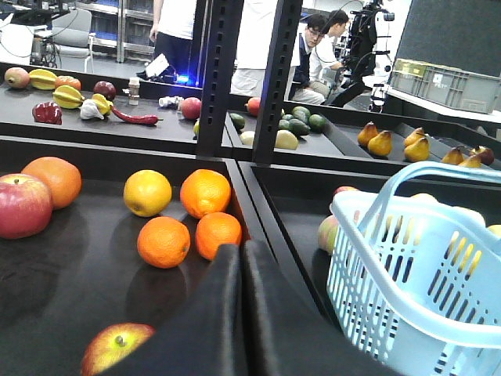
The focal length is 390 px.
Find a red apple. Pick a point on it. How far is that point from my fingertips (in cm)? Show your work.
Where the fingertips would meet: pixel (242, 267), depth ≈ 12.0 cm
Red apple: pixel (16, 76), depth ≈ 135.8 cm
Forward = object depth − fingertip depth = 135.8 − 12.0 = 123.8 cm
Right of the fingertips ≈ -78.3 cm
Down from the fingertips ≈ -35.7 cm
Straight-line distance = √(forward² + right² + down²) = √(123.8² + (-78.3)² + (-35.7)²) = 150.8 cm
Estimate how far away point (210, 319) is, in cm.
7.9
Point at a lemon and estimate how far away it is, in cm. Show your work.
Position in the image: (146, 189)
Edges: (124, 193), (171, 193)
Size in pixels = 171 − 124 = 47 px
Actual size ≈ 8.1 cm
Distance = focal length × actual size ÷ size in pixels = 390 × 8.1 ÷ 47 = 67.2 cm
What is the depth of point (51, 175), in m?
0.641
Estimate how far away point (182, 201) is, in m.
0.724
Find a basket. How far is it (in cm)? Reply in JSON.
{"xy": [415, 278], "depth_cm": 59.6}
